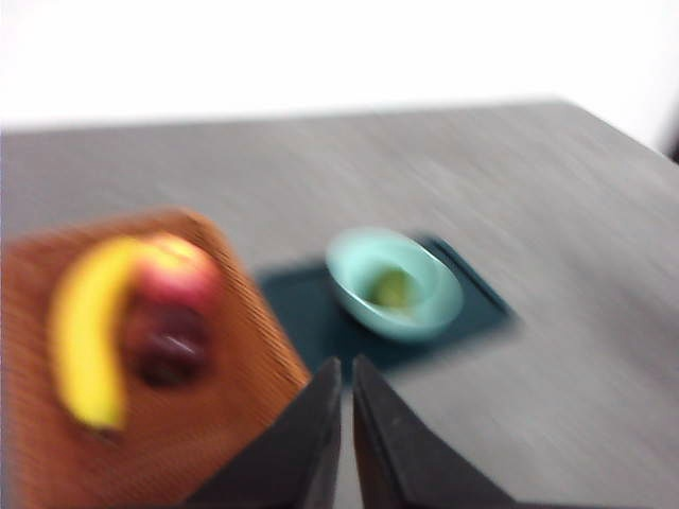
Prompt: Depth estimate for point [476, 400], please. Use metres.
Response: approximately 0.460 m

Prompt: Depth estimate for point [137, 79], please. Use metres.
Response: approximately 0.725 m

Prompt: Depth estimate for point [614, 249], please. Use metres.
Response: approximately 0.699 m

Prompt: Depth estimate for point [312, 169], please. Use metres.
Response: approximately 0.745 m

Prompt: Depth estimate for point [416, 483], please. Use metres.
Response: approximately 0.070 m

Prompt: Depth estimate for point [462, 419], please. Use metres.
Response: approximately 0.441 m

